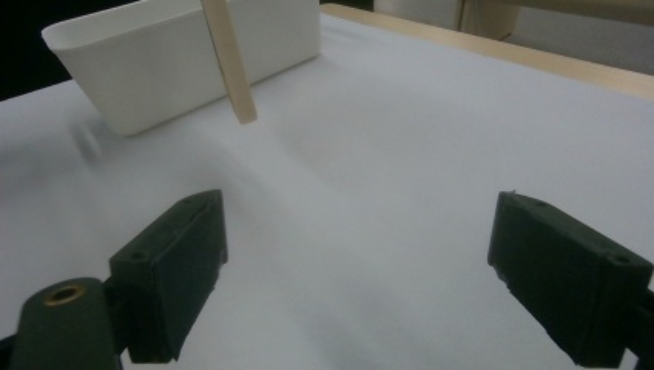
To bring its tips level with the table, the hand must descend 9.9 cm.
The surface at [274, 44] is 3.8 cm above the table.
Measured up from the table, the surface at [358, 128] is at 0.0 cm.
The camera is 18.2 cm above the table.
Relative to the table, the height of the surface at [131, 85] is 5.0 cm.
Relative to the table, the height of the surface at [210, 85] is 2.1 cm.
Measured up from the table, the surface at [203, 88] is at 2.2 cm.
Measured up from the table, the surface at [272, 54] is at 2.8 cm.
